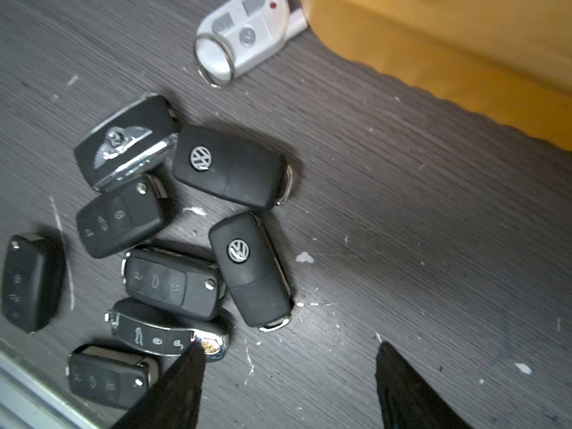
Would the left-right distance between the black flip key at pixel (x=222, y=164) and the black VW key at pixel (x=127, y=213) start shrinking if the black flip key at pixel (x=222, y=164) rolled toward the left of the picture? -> Yes
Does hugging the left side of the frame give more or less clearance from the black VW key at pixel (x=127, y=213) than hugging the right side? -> Less
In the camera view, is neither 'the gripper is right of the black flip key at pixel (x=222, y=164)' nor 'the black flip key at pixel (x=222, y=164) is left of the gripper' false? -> Yes
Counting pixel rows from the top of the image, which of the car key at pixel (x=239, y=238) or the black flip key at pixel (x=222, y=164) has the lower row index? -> The black flip key
